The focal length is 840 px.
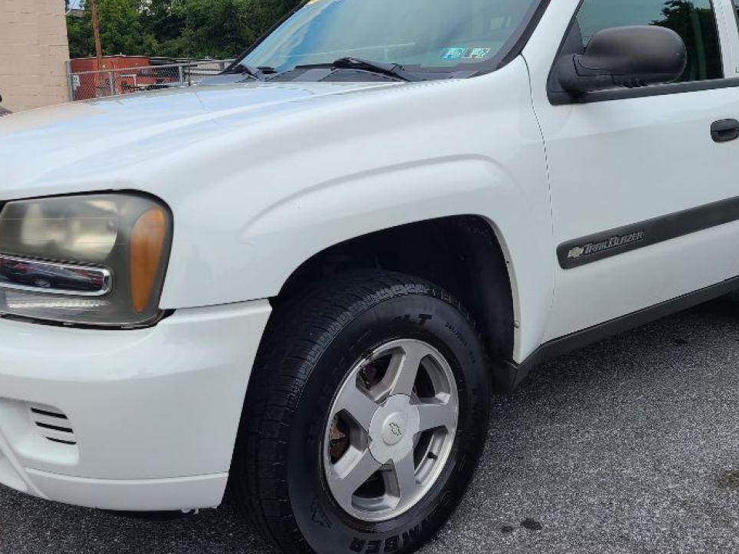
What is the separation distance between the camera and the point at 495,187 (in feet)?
7.34

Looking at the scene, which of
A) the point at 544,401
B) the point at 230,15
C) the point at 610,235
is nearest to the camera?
the point at 610,235

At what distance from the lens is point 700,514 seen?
239 cm

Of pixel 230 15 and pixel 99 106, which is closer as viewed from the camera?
pixel 99 106

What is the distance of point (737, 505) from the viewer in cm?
243

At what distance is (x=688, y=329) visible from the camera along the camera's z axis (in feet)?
13.2

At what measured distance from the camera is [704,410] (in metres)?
3.09

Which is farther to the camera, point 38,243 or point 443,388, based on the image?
point 443,388

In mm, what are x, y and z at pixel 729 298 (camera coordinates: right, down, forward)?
(1951, 118, 4518)

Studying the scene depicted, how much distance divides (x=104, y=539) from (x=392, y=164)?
4.30ft

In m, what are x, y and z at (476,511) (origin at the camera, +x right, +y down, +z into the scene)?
(0.31, 0.68, 2.45)

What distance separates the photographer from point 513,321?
2.40 m

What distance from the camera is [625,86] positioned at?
2.53 m

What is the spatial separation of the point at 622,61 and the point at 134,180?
55.0 inches

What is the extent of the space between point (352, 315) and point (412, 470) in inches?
19.9

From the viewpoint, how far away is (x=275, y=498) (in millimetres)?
1926

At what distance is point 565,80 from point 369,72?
597mm

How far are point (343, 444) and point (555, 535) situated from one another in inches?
25.9

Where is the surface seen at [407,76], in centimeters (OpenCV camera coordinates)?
(11, -60, 247)

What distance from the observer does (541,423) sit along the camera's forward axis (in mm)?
3024

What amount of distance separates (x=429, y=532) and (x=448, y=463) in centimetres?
18

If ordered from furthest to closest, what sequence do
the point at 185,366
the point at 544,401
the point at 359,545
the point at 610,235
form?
the point at 544,401, the point at 610,235, the point at 359,545, the point at 185,366

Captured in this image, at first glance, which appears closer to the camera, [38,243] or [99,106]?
[38,243]
